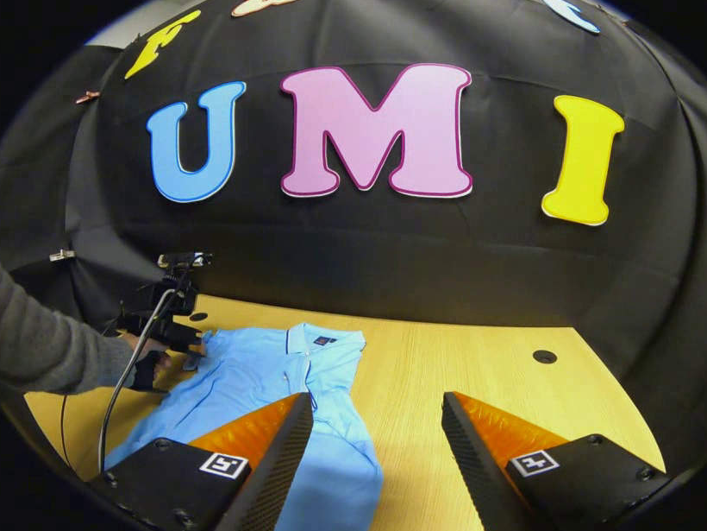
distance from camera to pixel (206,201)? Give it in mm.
562
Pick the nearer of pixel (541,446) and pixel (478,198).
pixel (541,446)
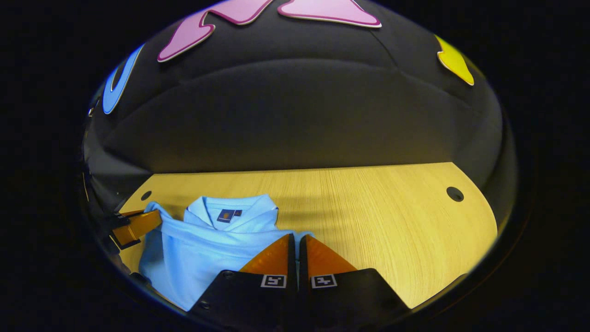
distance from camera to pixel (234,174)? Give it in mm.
322
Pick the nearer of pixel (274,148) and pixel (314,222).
pixel (314,222)
